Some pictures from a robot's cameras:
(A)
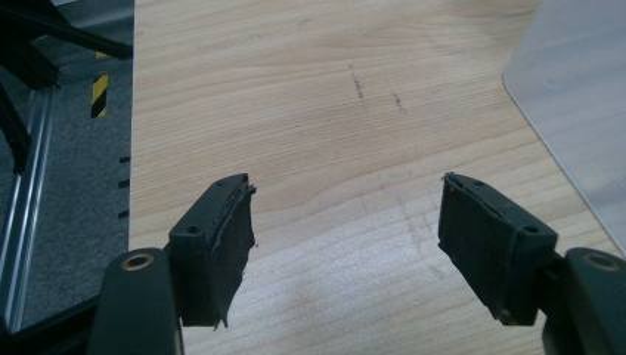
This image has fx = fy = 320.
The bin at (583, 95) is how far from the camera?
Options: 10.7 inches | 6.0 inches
6.0 inches

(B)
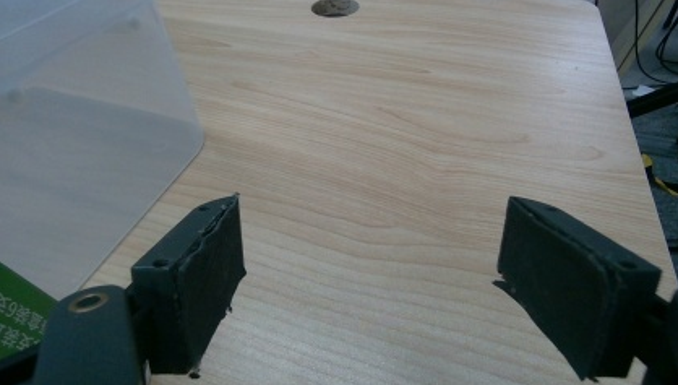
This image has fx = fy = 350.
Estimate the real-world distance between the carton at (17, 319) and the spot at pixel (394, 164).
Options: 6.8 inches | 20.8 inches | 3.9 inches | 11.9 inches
6.8 inches

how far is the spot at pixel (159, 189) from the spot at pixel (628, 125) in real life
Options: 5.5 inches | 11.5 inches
11.5 inches

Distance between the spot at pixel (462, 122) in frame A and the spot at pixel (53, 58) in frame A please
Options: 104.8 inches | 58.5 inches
58.5 inches

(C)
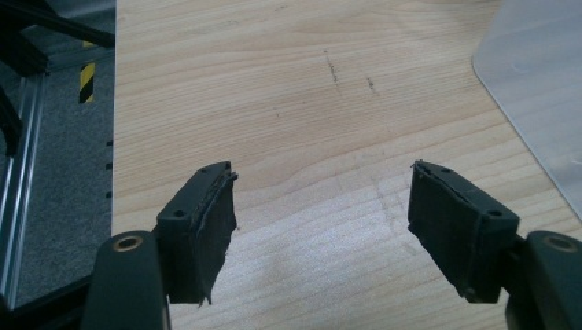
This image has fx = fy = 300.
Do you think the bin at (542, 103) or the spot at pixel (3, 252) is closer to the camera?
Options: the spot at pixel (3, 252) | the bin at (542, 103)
the bin at (542, 103)

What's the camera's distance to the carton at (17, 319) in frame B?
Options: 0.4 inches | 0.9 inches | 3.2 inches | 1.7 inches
3.2 inches

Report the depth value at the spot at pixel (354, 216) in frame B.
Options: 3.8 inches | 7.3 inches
7.3 inches

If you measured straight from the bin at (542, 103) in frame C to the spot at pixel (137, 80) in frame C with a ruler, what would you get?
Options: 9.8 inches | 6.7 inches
9.8 inches

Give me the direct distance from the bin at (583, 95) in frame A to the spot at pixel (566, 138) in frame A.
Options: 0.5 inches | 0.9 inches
0.9 inches

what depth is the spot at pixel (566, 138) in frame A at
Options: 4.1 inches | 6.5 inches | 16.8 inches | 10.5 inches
6.5 inches

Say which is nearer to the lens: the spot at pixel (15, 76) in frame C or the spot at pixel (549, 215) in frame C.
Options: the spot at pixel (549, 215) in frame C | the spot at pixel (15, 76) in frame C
the spot at pixel (549, 215) in frame C

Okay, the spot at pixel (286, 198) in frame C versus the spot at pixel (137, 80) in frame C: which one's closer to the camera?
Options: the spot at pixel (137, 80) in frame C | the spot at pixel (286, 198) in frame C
the spot at pixel (286, 198) in frame C

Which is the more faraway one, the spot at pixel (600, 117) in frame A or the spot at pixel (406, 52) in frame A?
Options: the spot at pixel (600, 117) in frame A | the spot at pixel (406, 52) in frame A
the spot at pixel (406, 52) in frame A

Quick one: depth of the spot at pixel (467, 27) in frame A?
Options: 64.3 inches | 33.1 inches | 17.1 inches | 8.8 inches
8.8 inches

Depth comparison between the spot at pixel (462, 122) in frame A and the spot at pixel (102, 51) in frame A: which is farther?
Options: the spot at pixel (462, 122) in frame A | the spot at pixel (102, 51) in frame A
the spot at pixel (102, 51) in frame A

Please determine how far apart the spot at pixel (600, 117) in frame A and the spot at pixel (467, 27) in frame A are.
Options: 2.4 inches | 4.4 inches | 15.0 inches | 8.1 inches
4.4 inches

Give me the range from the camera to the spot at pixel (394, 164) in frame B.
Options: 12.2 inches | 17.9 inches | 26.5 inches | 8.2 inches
8.2 inches

